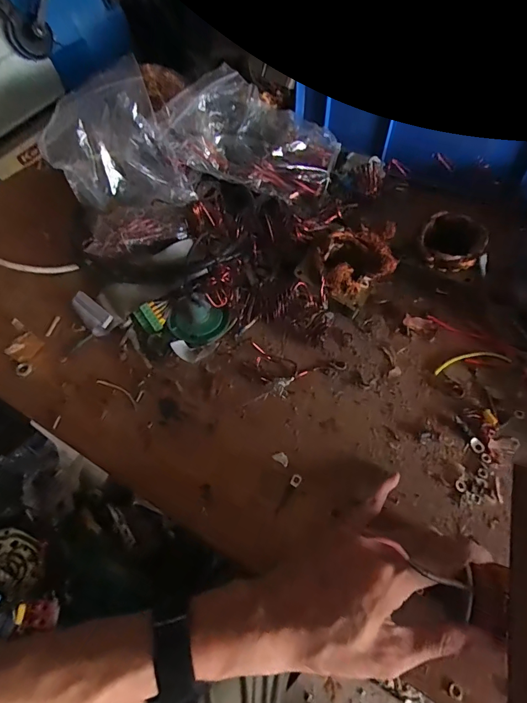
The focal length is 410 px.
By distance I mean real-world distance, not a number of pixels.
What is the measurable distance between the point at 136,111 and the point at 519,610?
1.737 ft

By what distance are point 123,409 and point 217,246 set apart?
0.713ft

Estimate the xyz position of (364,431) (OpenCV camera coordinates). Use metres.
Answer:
(0.093, 0.074, 0.375)

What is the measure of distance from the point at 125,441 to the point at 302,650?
0.723 ft

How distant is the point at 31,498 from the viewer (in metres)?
0.604

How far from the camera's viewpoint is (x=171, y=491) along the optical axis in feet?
1.162

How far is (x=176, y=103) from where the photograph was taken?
0.494 m

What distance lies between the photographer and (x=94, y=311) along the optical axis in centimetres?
43.2

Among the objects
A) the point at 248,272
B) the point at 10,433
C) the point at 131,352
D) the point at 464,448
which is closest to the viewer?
the point at 464,448

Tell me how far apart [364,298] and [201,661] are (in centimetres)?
34.7

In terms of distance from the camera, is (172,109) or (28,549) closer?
(172,109)

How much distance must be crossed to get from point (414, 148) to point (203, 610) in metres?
0.588

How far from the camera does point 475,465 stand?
1.163 ft

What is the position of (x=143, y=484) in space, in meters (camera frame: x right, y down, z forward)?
(-0.105, 0.116, 0.358)

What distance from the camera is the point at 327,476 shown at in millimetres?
348

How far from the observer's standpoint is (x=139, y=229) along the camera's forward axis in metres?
0.469

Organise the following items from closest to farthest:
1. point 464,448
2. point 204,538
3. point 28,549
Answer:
point 204,538 → point 464,448 → point 28,549

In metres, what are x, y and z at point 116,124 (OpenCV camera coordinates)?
(-0.167, -0.259, 0.466)

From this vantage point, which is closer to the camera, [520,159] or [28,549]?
[520,159]

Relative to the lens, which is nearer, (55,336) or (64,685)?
(64,685)

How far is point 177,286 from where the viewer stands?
18.26 inches

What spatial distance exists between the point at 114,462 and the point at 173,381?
0.092m

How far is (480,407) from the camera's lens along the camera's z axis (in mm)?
382
